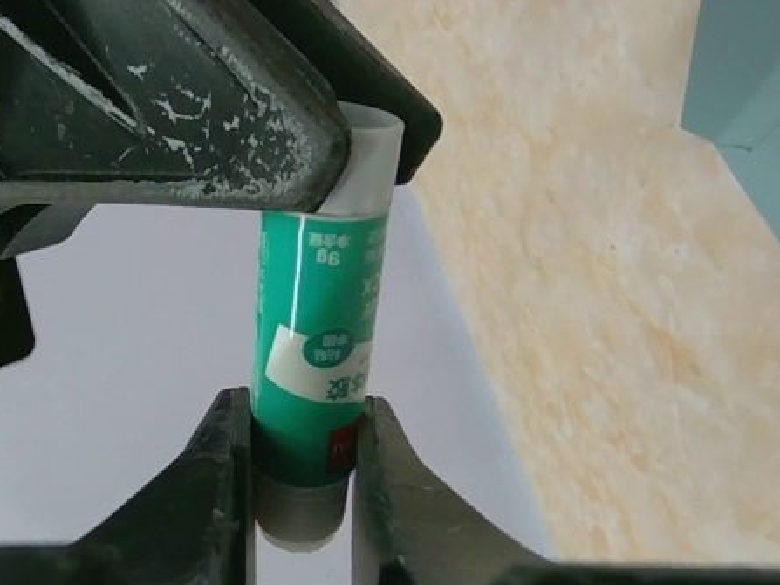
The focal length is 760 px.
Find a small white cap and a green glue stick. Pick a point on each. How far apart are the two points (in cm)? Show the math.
Small white cap: pixel (297, 510), depth ≈ 12.8 cm
Green glue stick: pixel (323, 247), depth ≈ 10.6 cm
Difference in the image plane ≈ 4.3 cm
Depth difference = 12.8 − 10.6 = 2.2 cm
Distance = √(difference in the image plane² + depth difference²) = √(4.3² + 2.2²) = 4.8 cm
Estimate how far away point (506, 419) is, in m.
0.659
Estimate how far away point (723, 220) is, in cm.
36.4
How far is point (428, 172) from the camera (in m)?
0.689
